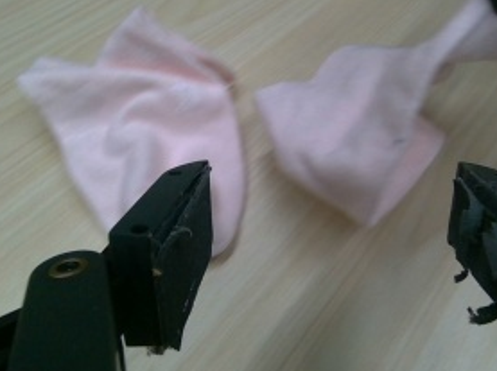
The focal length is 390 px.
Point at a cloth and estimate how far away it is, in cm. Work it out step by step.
Position in the image: (137, 110)
Edge pixels: (76, 186), (231, 99)
Apparent size = sqrt((231 - 76)^2 + (186 - 99)^2) = 178 px
Real size: about 7.4 cm
Distance from the camera = focal length * real size / apparent size = 390 * 7.4 / 178 = 16.2 cm
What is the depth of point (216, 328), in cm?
13.9
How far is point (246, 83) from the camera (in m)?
0.21
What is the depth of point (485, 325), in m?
0.14
